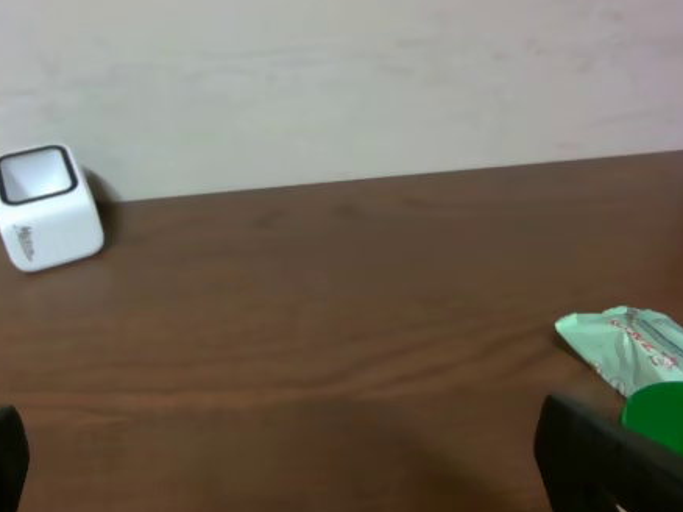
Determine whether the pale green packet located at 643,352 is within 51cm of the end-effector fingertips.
Yes
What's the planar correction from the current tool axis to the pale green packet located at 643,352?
Right 21.7cm and down 10.0cm
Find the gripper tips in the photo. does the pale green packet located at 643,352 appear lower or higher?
Higher
